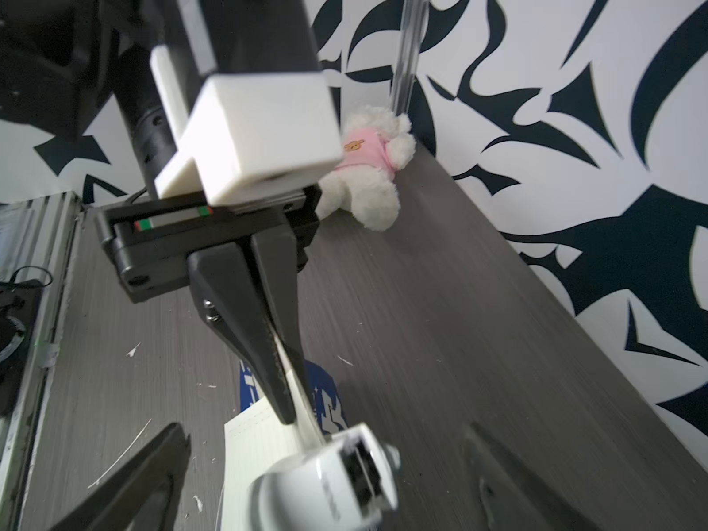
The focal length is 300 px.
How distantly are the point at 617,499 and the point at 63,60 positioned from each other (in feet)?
1.830

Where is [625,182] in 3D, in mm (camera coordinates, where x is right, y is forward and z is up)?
(306, 359, 87)

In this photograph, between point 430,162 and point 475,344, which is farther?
point 430,162

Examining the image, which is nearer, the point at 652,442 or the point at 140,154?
the point at 140,154

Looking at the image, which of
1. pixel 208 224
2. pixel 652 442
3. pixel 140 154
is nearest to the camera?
pixel 208 224

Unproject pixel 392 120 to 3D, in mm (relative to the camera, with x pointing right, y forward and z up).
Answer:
(67, 546, 245)

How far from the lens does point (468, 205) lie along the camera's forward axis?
1.919ft

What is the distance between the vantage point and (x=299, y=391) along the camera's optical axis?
0.423 ft

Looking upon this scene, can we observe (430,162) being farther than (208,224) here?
Yes

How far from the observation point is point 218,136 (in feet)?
0.210

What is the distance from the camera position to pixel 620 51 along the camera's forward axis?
33.1 centimetres

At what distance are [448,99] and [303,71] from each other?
58.6cm

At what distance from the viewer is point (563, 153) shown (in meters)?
0.411

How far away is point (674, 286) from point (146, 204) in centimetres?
48.9

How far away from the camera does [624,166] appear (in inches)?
14.00

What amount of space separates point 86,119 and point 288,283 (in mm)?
136

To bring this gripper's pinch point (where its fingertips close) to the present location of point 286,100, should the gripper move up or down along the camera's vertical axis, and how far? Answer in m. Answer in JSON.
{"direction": "up", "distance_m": 0.086}

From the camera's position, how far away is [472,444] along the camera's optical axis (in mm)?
88

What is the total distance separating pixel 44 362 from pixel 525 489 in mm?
558

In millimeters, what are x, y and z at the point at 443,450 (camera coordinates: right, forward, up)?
(99, 341, -195)

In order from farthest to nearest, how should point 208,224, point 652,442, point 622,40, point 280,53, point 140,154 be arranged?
point 652,442 → point 622,40 → point 140,154 → point 208,224 → point 280,53

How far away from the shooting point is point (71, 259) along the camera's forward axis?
0.478m

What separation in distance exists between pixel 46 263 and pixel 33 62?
0.500 meters

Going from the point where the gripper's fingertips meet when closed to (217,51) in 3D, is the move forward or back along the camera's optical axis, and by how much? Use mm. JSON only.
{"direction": "back", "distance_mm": 36}

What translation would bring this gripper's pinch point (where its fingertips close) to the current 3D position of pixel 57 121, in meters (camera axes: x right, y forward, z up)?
(-0.147, 0.049, 0.120)

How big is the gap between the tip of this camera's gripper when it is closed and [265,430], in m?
0.070

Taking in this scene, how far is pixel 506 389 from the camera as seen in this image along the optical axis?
0.387m
